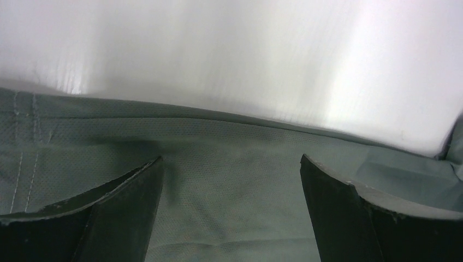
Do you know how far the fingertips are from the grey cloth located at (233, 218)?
The grey cloth located at (233, 218) is located 53 millimeters from the end effector's fingertips.
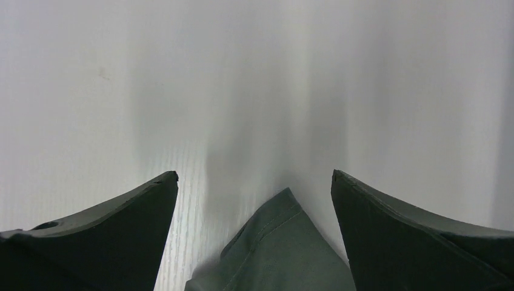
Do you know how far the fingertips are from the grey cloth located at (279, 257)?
The grey cloth is located 72 millimeters from the end effector's fingertips.
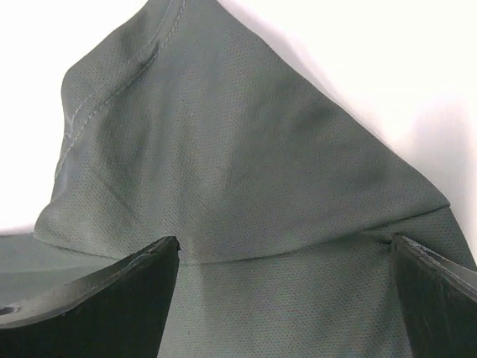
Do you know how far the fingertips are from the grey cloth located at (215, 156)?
The grey cloth located at (215, 156) is located 48 millimeters from the end effector's fingertips.
